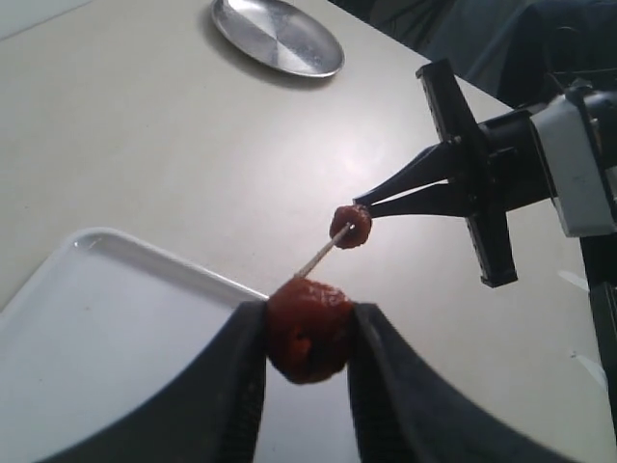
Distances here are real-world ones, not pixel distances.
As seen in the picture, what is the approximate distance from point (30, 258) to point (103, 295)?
0.06 meters

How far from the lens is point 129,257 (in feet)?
1.19

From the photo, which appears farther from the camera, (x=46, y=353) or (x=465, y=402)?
(x=46, y=353)

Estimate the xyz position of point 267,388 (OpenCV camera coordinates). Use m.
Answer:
(-0.028, 0.127, 0.340)

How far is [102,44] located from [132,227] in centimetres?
25.1

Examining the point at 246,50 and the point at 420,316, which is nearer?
the point at 420,316

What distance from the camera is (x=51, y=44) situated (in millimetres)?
490

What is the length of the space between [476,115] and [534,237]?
0.26 m

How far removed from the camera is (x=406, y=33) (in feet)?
6.94

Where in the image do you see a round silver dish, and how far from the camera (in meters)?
[278,36], 0.683 meters

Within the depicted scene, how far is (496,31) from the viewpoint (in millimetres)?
1777

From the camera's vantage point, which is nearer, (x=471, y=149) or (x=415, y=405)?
(x=415, y=405)

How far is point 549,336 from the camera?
1.634 feet

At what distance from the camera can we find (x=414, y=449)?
6.1 centimetres

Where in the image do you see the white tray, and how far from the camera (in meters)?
[97,338], 0.317 meters

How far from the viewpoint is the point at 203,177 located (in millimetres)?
452

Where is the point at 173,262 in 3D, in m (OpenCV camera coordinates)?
(-0.104, 0.041, 0.370)

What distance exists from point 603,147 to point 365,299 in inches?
9.26

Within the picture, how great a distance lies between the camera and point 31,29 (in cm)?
49.4
